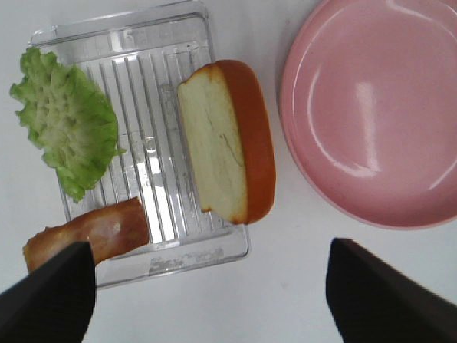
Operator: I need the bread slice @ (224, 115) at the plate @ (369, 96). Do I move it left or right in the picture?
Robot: Right.
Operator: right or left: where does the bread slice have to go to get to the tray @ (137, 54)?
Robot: Left.
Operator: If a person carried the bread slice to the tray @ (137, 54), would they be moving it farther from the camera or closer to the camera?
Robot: Farther.
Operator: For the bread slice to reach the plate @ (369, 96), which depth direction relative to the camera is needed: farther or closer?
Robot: Farther.
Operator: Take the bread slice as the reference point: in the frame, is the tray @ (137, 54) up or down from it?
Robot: Up.
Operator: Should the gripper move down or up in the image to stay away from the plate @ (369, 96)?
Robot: Down.
